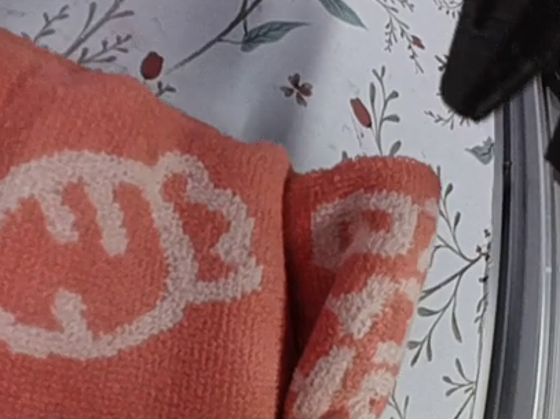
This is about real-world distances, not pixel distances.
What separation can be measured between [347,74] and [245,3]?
0.04 metres

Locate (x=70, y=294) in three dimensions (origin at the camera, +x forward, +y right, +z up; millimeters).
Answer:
(71, -34, -14)

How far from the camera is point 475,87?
6.8 centimetres

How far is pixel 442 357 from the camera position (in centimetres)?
14.0

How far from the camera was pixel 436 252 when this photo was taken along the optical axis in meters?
0.15

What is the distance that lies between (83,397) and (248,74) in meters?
0.09

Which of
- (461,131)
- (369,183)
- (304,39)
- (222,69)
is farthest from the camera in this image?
(461,131)

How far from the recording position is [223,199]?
0.297 feet

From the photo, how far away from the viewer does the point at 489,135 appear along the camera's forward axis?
19.8 centimetres

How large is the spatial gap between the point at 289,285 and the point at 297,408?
0.03 metres

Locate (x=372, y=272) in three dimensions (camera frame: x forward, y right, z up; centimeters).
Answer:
(8.5, 1.7, -1.2)

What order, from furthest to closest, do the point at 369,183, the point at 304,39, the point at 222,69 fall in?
the point at 304,39
the point at 222,69
the point at 369,183

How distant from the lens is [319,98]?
13.9cm

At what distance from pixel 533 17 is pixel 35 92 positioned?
81mm

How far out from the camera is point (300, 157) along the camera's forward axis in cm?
12.8

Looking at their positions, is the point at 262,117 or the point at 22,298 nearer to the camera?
the point at 22,298

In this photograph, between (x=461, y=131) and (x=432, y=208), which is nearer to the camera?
(x=432, y=208)

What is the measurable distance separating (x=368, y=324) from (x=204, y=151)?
4.6 cm

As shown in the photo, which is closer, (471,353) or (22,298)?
(22,298)

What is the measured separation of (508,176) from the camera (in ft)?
0.75

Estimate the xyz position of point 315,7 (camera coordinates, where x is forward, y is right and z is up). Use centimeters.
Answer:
(15.0, 1.1, 6.9)

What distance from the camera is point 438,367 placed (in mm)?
138

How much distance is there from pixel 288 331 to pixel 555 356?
16.6 cm
